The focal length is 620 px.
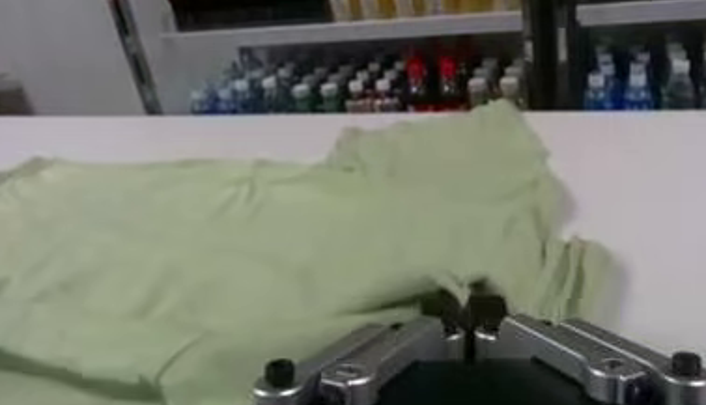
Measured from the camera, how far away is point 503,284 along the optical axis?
34.6 cm

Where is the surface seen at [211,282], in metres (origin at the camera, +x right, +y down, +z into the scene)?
(-0.086, 0.050, 0.410)

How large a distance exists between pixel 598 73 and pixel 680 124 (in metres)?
0.815

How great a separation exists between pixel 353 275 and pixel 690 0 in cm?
99.3

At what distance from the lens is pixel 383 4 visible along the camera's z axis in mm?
1326

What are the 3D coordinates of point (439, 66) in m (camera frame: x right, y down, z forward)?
(0.199, -0.309, 1.380)

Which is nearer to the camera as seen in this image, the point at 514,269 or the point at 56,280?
the point at 514,269

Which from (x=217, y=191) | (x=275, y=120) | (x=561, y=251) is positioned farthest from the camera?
(x=275, y=120)

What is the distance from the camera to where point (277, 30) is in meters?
1.423

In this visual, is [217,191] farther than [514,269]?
Yes

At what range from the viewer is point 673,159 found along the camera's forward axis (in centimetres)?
43.4

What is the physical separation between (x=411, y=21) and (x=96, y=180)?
882mm

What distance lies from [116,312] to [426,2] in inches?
41.45

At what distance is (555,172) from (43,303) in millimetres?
346

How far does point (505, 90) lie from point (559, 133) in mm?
826

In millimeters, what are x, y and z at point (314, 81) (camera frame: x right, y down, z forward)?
(-90, -302, 1555)

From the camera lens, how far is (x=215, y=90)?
5.415 ft

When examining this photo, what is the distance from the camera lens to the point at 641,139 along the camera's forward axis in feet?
1.543

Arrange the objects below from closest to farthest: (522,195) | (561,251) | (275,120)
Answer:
(561,251), (522,195), (275,120)

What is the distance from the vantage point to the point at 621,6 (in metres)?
1.092

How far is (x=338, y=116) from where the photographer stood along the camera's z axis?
62.8cm

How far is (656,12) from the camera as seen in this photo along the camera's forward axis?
3.531 ft
